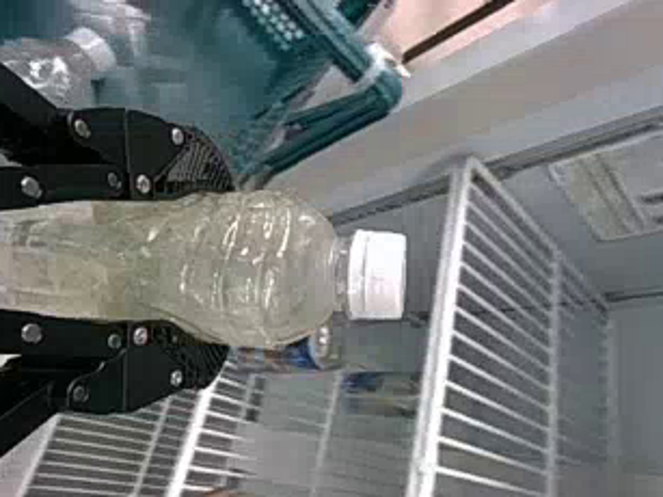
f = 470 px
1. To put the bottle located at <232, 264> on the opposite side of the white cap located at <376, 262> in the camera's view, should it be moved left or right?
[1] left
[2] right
2
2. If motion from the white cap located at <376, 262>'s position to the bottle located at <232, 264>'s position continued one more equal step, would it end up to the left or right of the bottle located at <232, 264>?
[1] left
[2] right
1
